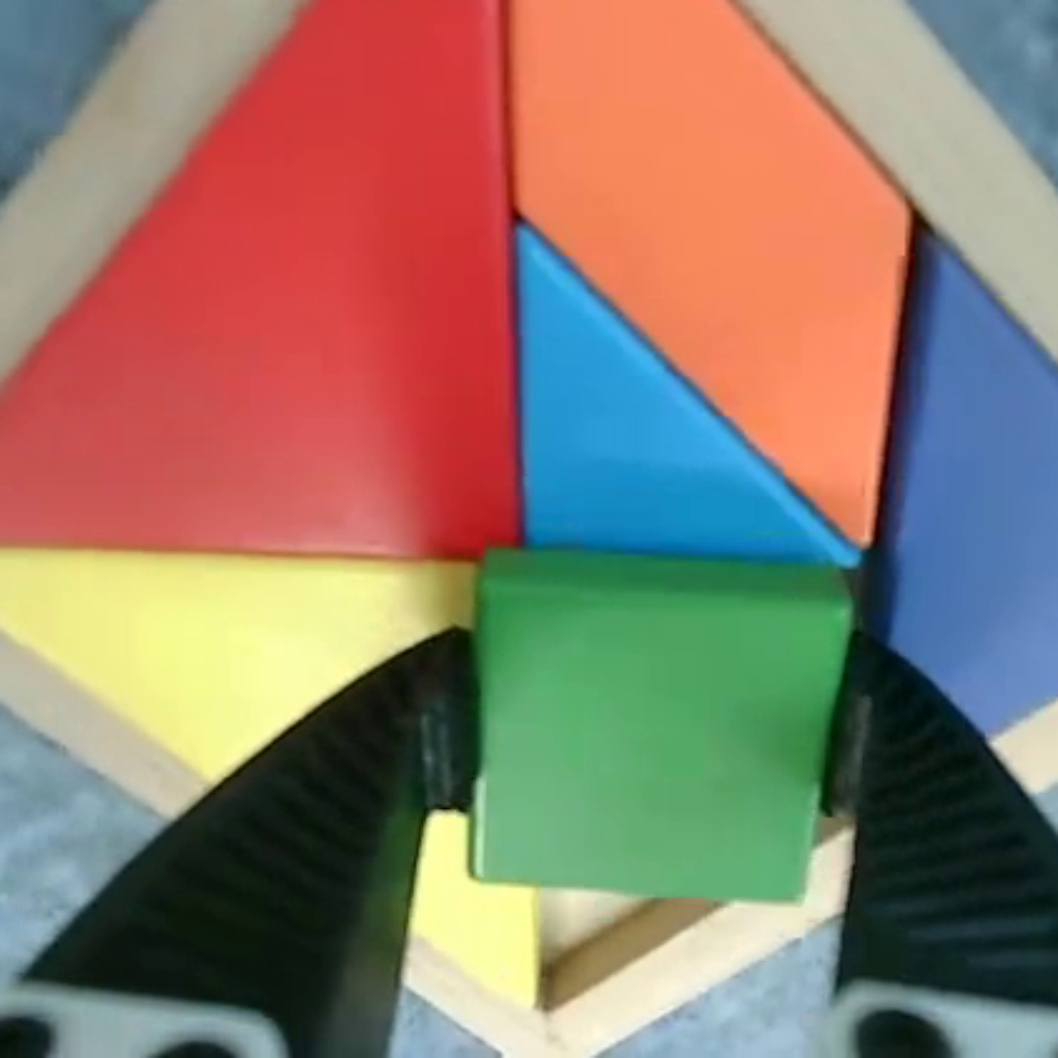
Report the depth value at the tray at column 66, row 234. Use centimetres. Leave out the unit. 10.7
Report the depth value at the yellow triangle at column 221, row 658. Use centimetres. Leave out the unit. 12.8
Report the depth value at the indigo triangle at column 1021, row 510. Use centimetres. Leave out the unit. 11.4
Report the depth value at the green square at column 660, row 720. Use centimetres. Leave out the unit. 11.3
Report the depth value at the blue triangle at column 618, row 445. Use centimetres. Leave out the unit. 11.2
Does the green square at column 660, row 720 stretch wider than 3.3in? no
